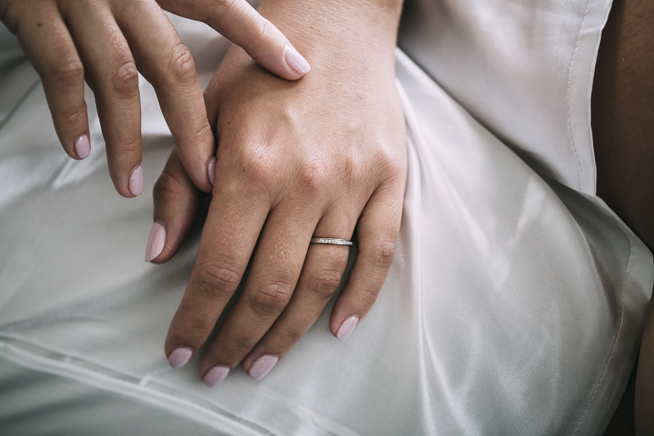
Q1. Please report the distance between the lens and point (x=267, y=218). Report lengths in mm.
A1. Approx. 204 millimetres

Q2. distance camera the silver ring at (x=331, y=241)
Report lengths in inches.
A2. Approx. 8.1 inches

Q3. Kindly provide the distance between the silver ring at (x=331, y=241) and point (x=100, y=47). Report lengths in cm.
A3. Approx. 11.8 centimetres

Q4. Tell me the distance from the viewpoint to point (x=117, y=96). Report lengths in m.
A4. Approx. 0.175 metres

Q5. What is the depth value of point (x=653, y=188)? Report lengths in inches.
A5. Approx. 8.1 inches

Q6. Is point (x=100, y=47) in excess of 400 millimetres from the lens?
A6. No

